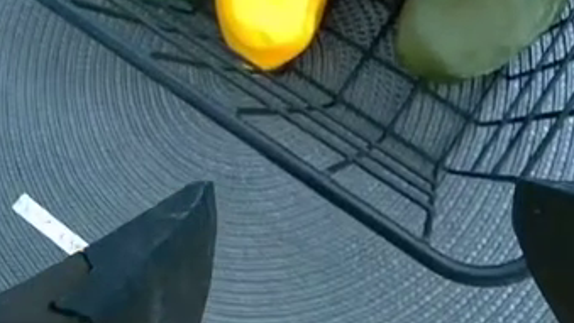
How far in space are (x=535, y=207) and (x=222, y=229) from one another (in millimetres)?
188

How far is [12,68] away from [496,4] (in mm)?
241

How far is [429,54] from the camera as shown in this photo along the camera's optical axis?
217 millimetres

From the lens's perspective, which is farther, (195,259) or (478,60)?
(478,60)

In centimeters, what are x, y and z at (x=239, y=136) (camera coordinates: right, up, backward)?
(-1.2, 0.7, -13.9)

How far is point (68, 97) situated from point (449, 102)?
190 mm

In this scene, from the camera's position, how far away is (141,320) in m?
0.073

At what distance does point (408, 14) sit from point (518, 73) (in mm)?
66

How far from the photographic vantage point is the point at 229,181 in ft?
0.880

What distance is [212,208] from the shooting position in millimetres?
107

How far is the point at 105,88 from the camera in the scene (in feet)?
0.922

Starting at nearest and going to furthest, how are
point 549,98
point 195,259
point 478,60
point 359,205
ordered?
point 195,259 → point 359,205 → point 478,60 → point 549,98

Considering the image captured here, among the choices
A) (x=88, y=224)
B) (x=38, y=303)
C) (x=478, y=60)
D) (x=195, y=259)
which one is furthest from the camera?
(x=88, y=224)

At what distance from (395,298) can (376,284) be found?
0.40 inches

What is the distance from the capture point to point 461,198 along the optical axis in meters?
0.251

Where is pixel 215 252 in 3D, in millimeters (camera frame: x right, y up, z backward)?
(-33, -42, -267)

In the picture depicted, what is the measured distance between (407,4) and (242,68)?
8.9 cm

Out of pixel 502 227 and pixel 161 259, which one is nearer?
pixel 161 259

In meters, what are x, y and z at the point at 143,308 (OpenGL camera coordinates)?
(-0.018, -0.019, -0.073)

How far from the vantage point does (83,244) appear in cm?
27.7

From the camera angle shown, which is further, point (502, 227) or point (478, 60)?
point (502, 227)

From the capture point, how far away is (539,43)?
24.9cm

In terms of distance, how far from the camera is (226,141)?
27.0cm
